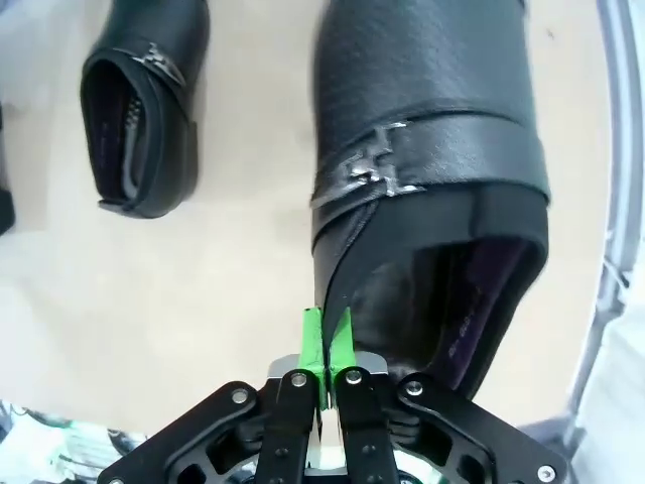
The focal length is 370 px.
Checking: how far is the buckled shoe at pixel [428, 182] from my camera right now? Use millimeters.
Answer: 88 millimeters
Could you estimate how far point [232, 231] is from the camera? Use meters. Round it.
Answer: 0.33 meters
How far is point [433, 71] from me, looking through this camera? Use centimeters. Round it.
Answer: 9 centimeters
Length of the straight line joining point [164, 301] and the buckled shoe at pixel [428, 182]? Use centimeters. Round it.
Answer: 34 centimeters
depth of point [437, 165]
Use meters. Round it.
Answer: 0.09 meters
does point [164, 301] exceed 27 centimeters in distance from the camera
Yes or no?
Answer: yes
